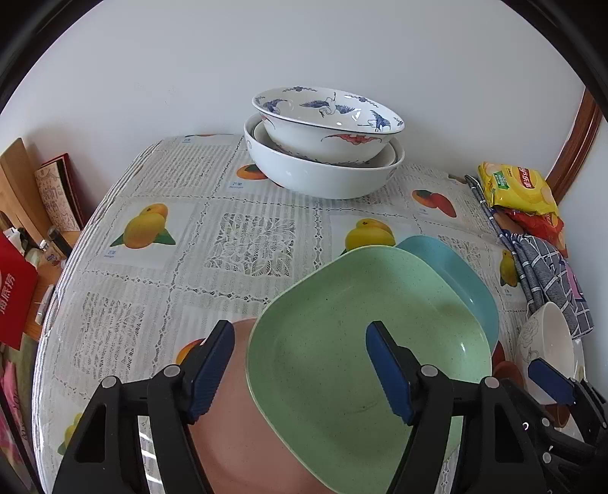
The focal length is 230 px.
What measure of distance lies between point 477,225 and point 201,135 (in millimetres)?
484

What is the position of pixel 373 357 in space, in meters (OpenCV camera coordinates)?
(0.034, 0.043, 0.099)

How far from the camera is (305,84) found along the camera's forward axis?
0.285 meters

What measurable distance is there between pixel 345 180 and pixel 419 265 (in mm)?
108

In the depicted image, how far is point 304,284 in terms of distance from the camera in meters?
0.135

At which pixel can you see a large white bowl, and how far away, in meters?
[323,175], 0.202 meters

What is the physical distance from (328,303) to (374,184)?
0.483ft

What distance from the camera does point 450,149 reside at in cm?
34.8

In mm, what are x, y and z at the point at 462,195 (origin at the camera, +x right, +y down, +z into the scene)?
(292, -125, 335)

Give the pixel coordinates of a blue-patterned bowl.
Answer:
(327,122)

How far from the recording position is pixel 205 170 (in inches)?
10.87

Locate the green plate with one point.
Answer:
(342, 342)

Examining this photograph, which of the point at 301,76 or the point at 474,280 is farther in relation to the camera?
the point at 301,76

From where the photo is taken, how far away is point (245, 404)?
13.4cm

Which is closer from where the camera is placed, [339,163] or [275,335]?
[275,335]

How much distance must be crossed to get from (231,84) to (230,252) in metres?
0.286

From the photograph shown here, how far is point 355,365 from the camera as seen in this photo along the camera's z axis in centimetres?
13.4

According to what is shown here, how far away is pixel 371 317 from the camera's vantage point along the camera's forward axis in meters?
0.149

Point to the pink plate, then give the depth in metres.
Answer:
[243, 437], 0.122 metres

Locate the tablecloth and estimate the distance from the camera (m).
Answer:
(152, 296), 0.174 m

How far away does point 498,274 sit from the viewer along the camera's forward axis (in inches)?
9.38

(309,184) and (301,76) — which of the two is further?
(301,76)
